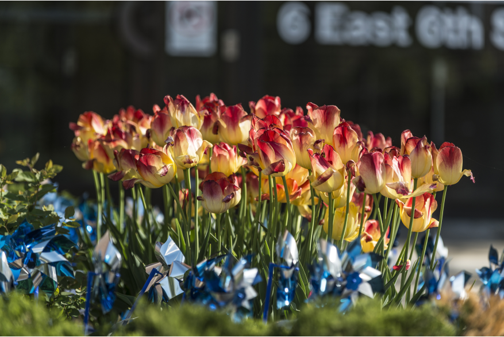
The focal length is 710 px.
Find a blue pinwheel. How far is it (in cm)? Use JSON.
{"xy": [345, 274], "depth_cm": 113.1}
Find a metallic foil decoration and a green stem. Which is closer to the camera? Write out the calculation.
Metallic foil decoration: at (106, 272), depth ≈ 116.3 cm
Green stem: at (196, 215), depth ≈ 134.8 cm
Depths: 116.3 < 134.8
Closer to the camera: metallic foil decoration
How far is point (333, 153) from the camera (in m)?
1.274
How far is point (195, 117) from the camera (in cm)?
146.3
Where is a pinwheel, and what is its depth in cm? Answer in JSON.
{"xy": [224, 285], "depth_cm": 111.6}
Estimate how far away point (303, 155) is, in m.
1.299
